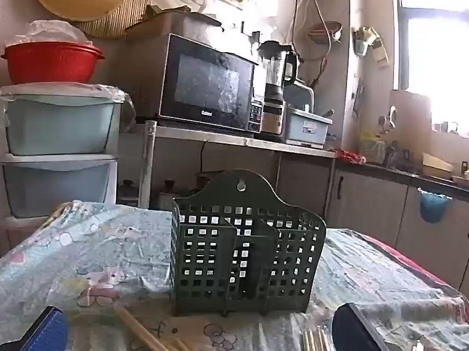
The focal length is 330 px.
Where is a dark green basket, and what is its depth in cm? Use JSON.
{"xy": [246, 250], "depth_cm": 36.1}
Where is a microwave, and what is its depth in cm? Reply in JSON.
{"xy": [173, 76], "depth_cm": 87.0}
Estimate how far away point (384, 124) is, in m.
1.55
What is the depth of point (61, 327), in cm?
10.5
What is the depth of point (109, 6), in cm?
95.8
